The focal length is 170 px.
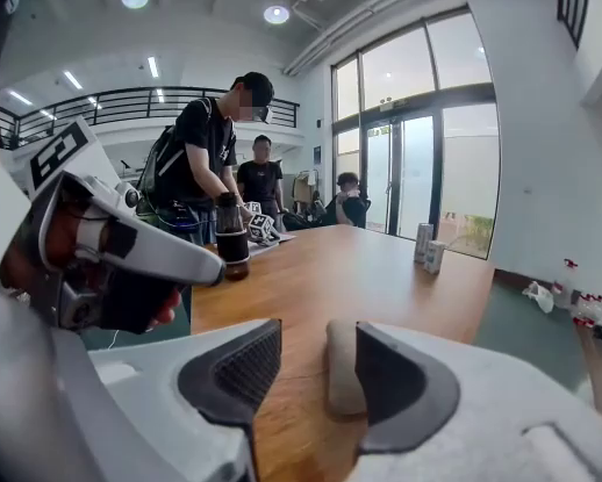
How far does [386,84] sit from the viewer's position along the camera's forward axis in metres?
2.481

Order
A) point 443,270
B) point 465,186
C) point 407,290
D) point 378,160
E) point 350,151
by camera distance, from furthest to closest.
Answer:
1. point 350,151
2. point 378,160
3. point 465,186
4. point 443,270
5. point 407,290

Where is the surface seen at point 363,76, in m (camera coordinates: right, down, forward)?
(1.290, -3.665, 2.820)

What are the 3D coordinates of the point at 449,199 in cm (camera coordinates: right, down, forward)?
(236.5, -66.0, 220.3)

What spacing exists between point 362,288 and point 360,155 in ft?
12.013

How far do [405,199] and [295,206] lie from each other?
2.685 m

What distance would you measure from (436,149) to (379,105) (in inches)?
58.10

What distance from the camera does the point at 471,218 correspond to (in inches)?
76.70

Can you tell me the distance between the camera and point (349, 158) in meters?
3.706

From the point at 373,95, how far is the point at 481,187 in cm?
276.3

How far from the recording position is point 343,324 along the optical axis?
26.2 cm

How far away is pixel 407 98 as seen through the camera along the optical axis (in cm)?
222.0

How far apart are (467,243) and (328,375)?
10.355 ft

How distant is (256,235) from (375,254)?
0.514 metres

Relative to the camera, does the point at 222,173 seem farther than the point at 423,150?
No

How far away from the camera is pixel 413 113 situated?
7.413ft

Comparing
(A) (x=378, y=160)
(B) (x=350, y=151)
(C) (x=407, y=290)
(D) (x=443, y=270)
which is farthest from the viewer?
(B) (x=350, y=151)

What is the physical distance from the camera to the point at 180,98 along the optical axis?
286.6 cm

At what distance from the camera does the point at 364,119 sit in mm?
3056

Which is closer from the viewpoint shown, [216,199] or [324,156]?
[216,199]

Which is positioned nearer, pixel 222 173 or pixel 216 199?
pixel 216 199

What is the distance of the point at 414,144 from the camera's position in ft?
8.149

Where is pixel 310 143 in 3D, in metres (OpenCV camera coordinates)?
(0.219, -2.527, 4.165)
